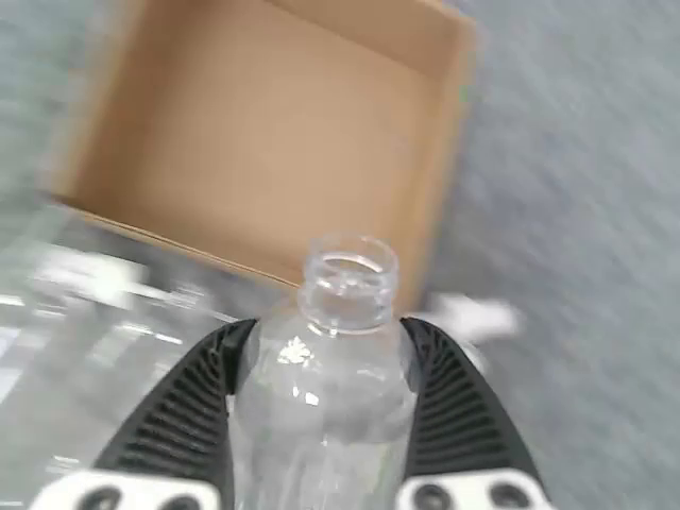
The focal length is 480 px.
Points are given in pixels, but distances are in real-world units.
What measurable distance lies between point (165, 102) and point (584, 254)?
26.1 cm

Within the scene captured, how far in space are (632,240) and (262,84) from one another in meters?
0.25

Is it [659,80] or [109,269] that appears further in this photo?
[659,80]

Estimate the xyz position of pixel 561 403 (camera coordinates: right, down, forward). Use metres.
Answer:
(0.122, 0.085, 0.277)

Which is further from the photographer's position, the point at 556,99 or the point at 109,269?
the point at 556,99

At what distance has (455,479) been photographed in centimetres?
7.9

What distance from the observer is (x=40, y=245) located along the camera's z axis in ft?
0.77

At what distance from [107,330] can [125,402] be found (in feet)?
0.12

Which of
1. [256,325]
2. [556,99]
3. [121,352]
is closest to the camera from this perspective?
[256,325]

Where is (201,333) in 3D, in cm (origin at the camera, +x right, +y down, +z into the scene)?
(-7.5, 3.9, 24.2)

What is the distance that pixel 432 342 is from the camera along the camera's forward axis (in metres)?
0.12

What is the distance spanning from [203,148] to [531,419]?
0.782 feet

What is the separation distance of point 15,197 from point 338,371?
0.21 meters

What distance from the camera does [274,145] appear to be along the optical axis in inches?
10.77

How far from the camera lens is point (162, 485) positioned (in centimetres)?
7.4

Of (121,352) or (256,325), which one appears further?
(121,352)

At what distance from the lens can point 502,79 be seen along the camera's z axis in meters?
0.31

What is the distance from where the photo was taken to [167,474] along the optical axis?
80 mm

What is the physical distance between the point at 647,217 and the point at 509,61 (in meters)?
0.13

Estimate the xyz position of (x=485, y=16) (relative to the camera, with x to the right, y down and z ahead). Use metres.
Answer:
(0.088, -0.156, 0.313)

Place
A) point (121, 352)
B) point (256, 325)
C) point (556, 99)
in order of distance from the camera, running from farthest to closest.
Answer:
point (556, 99) > point (121, 352) > point (256, 325)

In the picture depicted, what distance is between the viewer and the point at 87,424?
0.741 ft

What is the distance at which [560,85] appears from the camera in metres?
0.32
